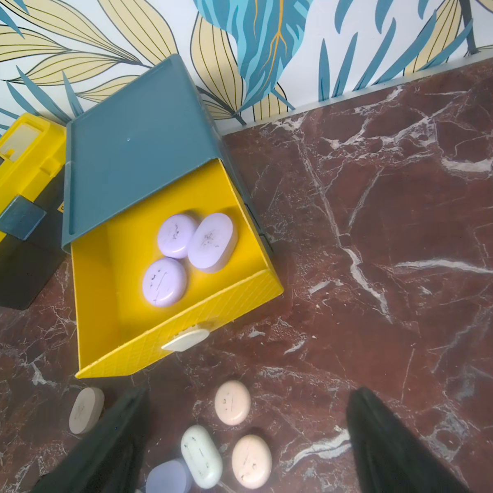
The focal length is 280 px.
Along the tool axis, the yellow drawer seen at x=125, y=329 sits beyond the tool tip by 166 mm.
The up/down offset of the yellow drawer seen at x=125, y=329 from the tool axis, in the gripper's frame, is 126 mm down.
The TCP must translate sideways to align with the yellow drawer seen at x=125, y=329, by 132 mm left.
